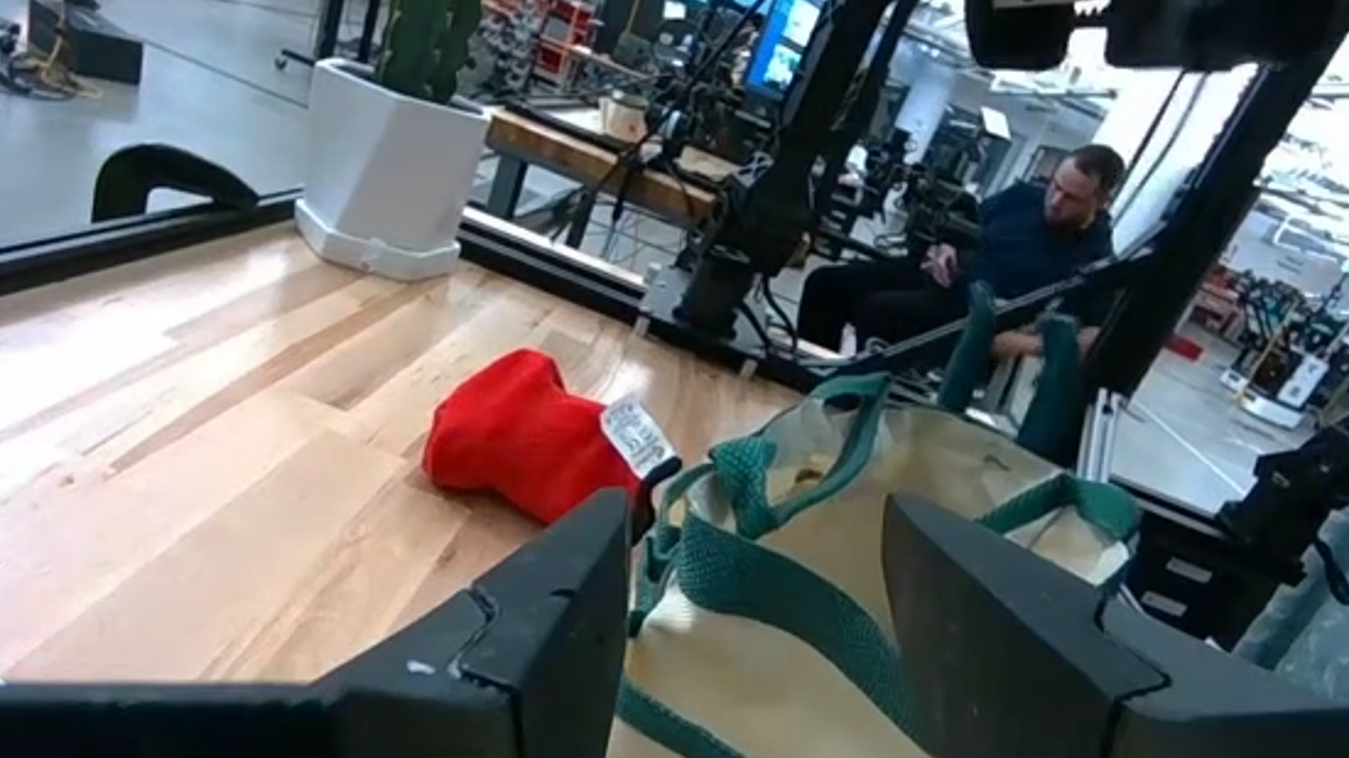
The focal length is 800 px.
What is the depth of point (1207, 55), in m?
0.285
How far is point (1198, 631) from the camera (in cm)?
81.3
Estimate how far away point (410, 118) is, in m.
0.584
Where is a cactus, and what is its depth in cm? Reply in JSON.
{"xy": [428, 42], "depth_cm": 59.5}
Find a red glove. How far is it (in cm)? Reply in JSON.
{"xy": [516, 442], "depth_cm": 39.6}
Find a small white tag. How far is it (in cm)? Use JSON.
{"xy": [629, 428], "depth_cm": 39.0}
